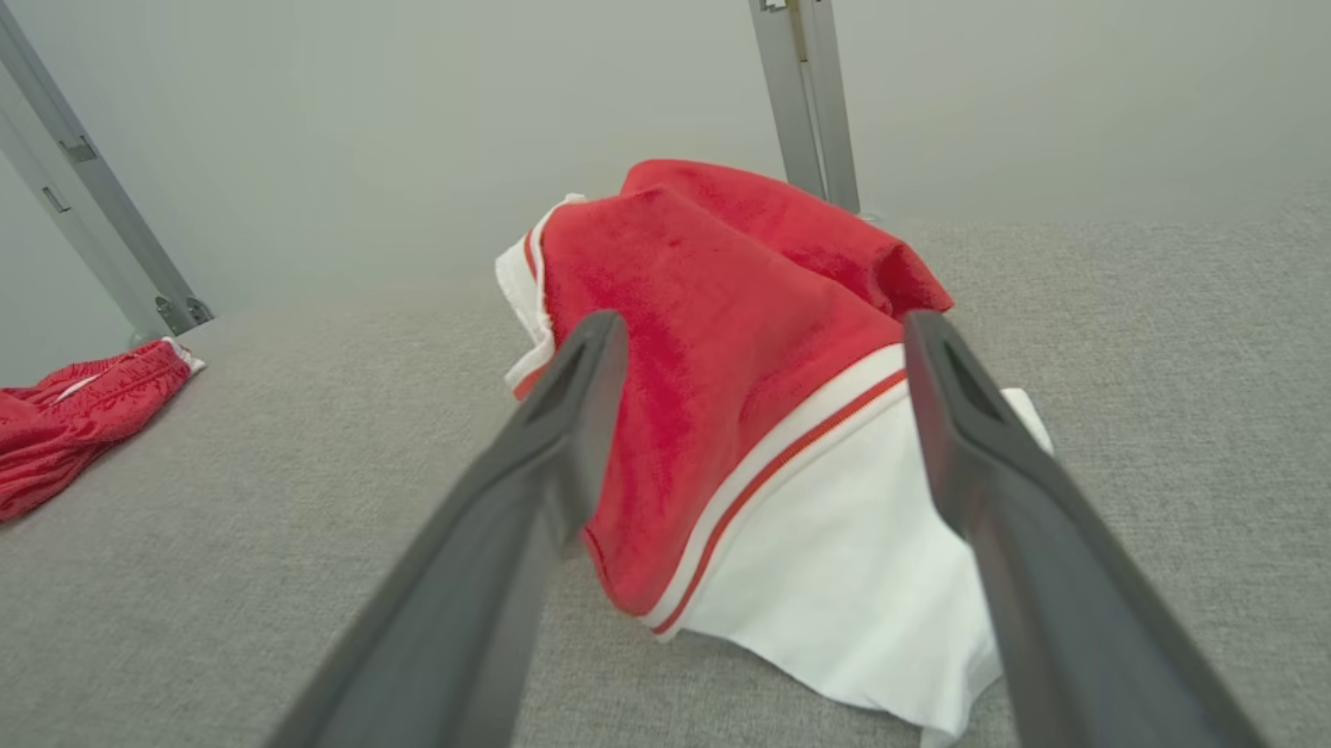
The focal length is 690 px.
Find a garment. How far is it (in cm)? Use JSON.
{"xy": [743, 374], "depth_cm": 19.9}
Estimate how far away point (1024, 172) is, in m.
0.700
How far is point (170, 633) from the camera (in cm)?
26.8
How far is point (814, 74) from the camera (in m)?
0.697
